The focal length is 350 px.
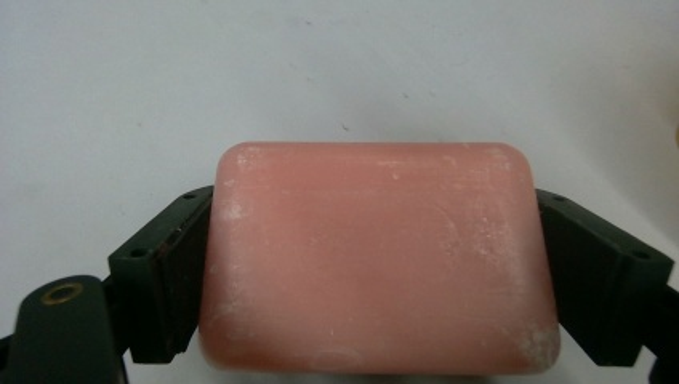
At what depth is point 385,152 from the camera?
0.080 meters

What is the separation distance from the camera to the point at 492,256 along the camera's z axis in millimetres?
73

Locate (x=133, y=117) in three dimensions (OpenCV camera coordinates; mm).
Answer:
(-76, -28, 129)

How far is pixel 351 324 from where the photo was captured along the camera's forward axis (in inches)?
2.73

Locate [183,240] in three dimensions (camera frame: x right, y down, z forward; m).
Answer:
(-0.031, 0.010, 0.070)

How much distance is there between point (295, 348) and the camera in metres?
0.069

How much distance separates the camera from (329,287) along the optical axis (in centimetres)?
7.1

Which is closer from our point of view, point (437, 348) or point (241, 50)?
point (437, 348)

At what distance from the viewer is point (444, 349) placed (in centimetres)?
6.8

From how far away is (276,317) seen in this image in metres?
0.070

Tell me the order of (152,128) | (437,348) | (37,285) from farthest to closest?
(152,128)
(37,285)
(437,348)

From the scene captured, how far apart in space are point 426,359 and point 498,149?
49 mm

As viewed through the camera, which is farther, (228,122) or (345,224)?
(228,122)

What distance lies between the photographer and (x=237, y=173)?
0.079 metres

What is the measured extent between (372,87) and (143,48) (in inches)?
3.70

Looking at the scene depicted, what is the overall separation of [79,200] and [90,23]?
8.1 centimetres

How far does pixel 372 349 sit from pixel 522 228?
0.135 feet

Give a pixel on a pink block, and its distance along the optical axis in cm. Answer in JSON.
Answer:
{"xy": [377, 256], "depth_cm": 7.3}
